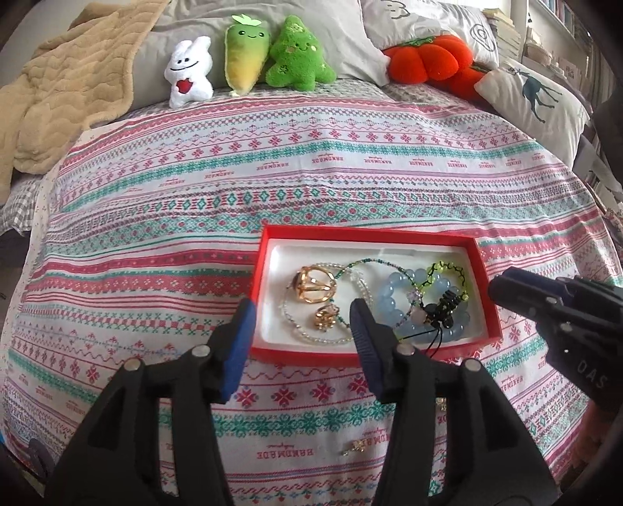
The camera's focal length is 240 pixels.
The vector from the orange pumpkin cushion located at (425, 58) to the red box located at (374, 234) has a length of 69.1 cm.
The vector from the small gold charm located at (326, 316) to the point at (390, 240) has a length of 7.8 cm.
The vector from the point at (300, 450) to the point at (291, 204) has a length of 22.2 cm.
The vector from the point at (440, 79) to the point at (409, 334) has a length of 76.9 cm.
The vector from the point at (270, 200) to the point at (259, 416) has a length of 20.1 cm.
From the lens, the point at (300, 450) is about 12.6 cm away.
